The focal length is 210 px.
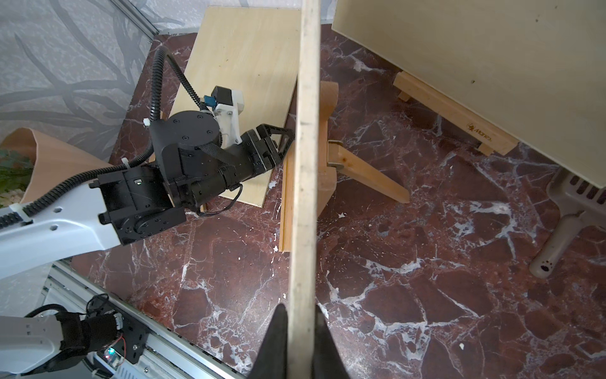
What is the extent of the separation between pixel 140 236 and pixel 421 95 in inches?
17.64

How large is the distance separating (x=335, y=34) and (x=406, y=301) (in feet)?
1.703

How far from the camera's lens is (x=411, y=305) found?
0.335 meters

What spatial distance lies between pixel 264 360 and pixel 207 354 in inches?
18.70

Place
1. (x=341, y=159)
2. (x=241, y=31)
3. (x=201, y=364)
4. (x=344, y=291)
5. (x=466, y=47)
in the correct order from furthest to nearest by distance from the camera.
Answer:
(x=241, y=31) → (x=201, y=364) → (x=344, y=291) → (x=466, y=47) → (x=341, y=159)

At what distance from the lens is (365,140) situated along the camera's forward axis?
1.347ft

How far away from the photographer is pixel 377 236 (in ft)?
1.215

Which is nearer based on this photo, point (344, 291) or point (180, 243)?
point (344, 291)

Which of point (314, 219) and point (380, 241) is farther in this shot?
point (380, 241)

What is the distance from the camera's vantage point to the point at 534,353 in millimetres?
283

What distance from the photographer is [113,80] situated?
26.09 inches

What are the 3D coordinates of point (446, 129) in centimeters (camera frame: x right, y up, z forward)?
(26.3, 9.9, 37.0)

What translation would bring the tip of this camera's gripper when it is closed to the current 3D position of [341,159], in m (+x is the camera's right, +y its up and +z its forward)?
(0.044, 0.079, 0.115)

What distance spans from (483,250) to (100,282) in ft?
2.731

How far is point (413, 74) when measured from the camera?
354 millimetres

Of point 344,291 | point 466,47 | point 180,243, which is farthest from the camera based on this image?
point 180,243

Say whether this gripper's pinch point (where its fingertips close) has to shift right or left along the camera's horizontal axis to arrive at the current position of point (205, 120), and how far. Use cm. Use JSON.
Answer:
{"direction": "left", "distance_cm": 10.8}

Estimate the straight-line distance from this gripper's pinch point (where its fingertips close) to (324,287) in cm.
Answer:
30.9

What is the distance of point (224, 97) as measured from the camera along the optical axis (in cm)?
34.2

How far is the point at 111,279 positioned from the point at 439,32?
0.827 metres

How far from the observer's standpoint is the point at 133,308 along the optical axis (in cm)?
50.2

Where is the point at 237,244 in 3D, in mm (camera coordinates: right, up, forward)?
(-123, -106, 450)

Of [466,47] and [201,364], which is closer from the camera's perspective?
[466,47]

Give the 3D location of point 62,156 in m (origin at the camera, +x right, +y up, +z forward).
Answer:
(-0.505, 0.069, 0.460)

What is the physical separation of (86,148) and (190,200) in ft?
2.003

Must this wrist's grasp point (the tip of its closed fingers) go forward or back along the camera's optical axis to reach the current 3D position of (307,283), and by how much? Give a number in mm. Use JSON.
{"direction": "back", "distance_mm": 24}

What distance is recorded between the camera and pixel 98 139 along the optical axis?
2.159 feet
